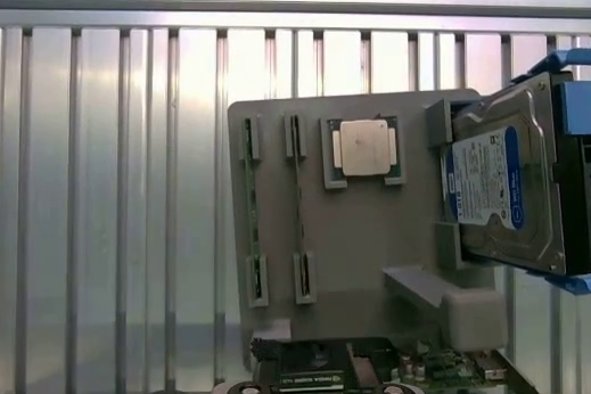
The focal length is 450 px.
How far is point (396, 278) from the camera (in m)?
0.328
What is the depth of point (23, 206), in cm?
35.7
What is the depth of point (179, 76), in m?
0.364
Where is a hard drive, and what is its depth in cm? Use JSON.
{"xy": [520, 165], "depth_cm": 24.5}
